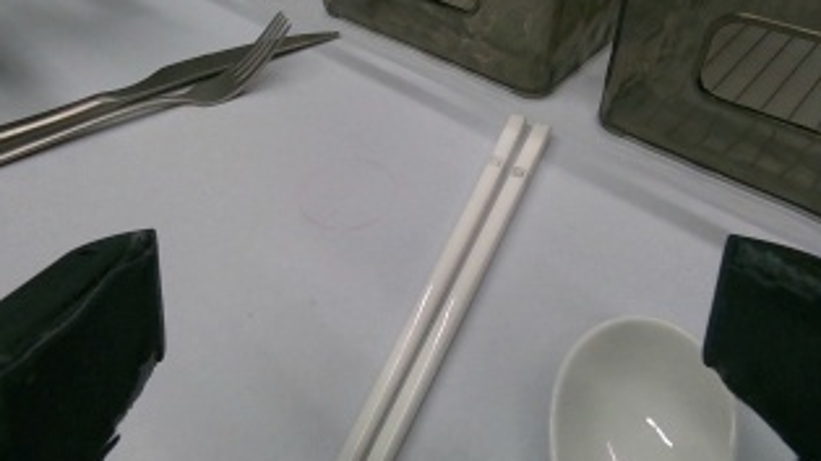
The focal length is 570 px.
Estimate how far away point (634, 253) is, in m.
0.190
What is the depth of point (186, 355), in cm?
18.2
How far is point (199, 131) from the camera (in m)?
0.265
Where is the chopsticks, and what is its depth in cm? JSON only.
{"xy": [449, 295], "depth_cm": 18.6}
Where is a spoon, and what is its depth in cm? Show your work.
Pixel: (637, 428)
Edge pixels: (551, 418), (736, 418)
Span in the image = 736 - 551 = 185 px
True span ~ 4.4 cm
Depth = focal length * true span / span in the image = 570 * 4.4 / 185 = 13.6 cm
